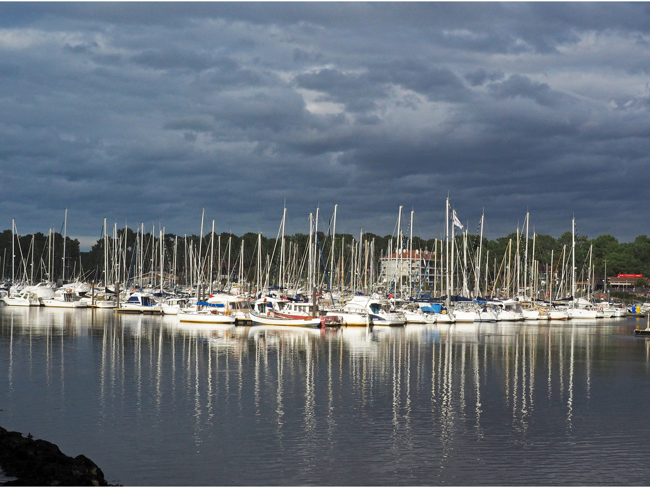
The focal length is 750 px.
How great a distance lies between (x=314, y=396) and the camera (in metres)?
37.8

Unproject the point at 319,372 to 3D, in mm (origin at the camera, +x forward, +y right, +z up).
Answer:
(46593, -343, -7961)

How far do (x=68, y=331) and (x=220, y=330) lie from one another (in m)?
14.9

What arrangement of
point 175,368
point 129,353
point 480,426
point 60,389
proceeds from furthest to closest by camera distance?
point 129,353 → point 175,368 → point 60,389 → point 480,426

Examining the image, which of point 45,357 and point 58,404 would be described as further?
point 45,357

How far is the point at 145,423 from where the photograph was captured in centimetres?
3065

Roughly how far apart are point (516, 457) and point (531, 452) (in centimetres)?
110

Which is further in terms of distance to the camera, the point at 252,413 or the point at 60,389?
the point at 60,389

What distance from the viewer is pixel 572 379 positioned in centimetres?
4584

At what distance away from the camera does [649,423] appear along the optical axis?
32183 millimetres

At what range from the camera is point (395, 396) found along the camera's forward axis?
38.3m

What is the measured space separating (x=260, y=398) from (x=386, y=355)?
21.5 m

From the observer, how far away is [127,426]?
29982 millimetres

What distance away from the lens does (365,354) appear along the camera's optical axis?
5731 cm

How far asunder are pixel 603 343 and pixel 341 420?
1926 inches

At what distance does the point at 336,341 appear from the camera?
68.3m

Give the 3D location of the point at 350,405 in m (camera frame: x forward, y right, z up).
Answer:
(35.45, 1.19, -7.60)

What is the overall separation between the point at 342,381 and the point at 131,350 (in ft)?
70.9

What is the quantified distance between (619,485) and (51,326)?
226 feet

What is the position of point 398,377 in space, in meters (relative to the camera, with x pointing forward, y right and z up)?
(44.85, 4.42, -8.01)

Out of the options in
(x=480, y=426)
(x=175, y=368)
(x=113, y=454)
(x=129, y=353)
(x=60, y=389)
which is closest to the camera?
(x=113, y=454)

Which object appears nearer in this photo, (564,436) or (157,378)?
(564,436)

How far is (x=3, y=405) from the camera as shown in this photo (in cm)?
3401
